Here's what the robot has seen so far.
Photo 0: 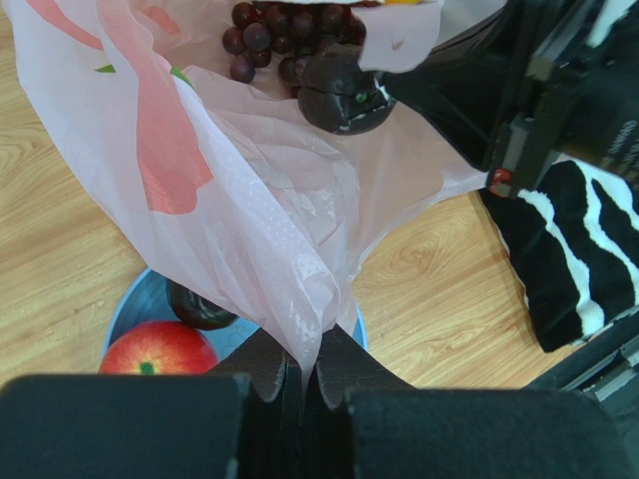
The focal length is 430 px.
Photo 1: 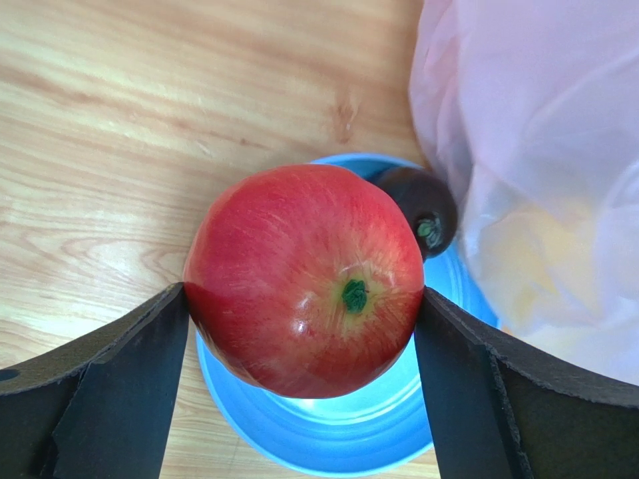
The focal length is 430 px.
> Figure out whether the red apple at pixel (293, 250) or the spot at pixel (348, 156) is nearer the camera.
the red apple at pixel (293, 250)
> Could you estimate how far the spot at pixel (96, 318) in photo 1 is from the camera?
around 24.5 centimeters
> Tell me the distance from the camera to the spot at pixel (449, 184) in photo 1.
around 27.2 centimeters
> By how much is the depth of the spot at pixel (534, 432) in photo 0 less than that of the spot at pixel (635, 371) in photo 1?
14.1 centimeters
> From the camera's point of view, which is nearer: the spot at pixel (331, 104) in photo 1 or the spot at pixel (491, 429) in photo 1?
the spot at pixel (491, 429) in photo 1
